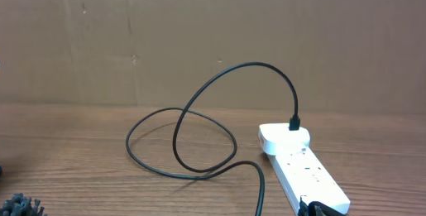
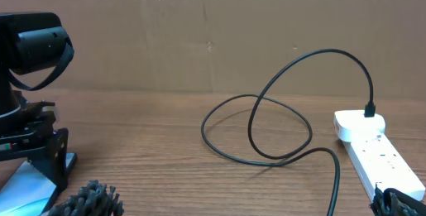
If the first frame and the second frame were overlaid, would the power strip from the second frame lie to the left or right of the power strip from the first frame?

right

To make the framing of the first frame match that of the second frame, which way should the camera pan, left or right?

left

